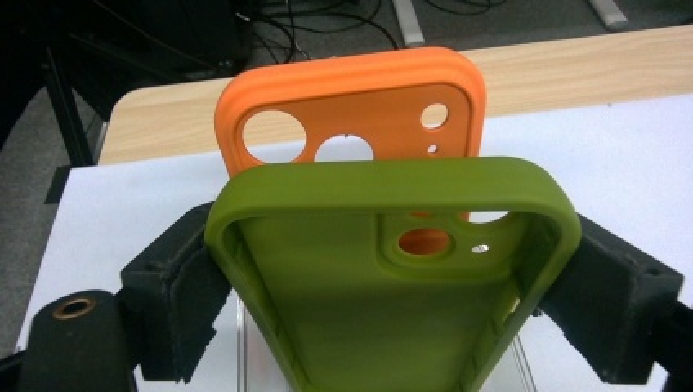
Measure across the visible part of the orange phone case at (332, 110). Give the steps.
Physical size ≈ 7.0 cm
Edge pixels: (216, 119), (485, 99)
Size in pixels = sqrt((485 - 216)^2 + (119 - 99)^2) = 270 px
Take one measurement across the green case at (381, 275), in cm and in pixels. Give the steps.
Physical size ≈ 7.2 cm
Edge pixels: (226, 275), (556, 275)
Size in pixels = 556 - 226 = 330 px
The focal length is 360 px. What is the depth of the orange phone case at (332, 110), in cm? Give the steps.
Distance from the camera = focal length * physical size / size in pixels = 360 * 7.0 / 270 = 9.3 cm
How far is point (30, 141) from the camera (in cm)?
118.4
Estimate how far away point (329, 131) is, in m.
0.096
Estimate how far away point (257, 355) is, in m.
0.197
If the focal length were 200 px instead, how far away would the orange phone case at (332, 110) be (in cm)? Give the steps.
Distance from the camera = focal length * physical size / size in pixels = 200 * 7.0 / 270 = 5.2 cm
